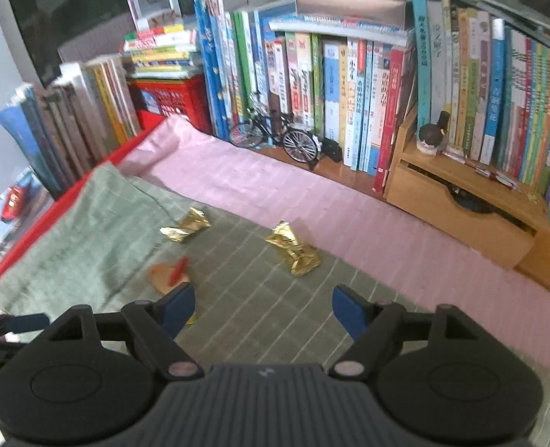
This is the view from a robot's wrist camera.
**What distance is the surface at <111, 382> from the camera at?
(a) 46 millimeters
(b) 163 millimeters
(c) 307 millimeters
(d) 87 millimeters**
a

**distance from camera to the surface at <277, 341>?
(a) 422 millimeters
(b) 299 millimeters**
b

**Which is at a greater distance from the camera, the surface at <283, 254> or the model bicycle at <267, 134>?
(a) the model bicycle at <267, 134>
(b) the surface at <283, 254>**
a

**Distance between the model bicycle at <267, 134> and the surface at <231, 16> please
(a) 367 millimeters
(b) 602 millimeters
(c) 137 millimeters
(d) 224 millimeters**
d

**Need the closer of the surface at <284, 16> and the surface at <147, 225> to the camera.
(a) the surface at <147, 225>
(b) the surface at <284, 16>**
b

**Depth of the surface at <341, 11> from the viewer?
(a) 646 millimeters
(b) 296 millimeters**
b

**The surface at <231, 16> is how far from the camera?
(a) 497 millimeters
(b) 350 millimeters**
b

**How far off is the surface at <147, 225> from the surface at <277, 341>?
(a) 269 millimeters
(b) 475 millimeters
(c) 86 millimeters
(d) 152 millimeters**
a

